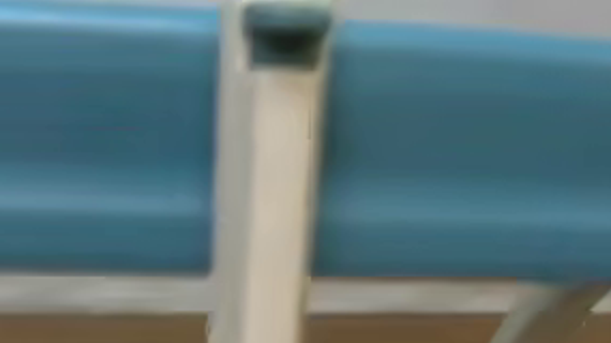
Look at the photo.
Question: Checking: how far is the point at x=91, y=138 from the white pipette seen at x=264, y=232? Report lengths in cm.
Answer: 5.1 cm

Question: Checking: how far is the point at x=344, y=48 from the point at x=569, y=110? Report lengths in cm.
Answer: 6.6 cm

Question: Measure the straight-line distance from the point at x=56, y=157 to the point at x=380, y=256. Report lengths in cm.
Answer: 9.4 cm

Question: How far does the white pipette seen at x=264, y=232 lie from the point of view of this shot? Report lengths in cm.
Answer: 17.9 cm

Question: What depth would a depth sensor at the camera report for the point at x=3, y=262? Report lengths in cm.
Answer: 18.2 cm

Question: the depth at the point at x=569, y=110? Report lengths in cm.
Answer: 20.5 cm

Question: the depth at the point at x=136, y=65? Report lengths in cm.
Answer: 17.8 cm

